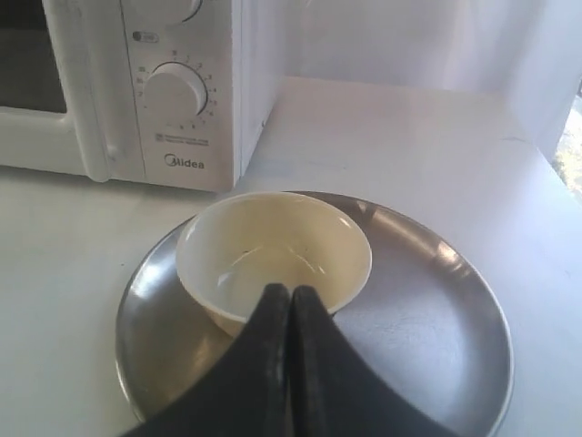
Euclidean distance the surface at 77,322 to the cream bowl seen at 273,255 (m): 0.145
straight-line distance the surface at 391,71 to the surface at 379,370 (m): 0.619
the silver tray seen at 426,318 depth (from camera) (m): 0.321
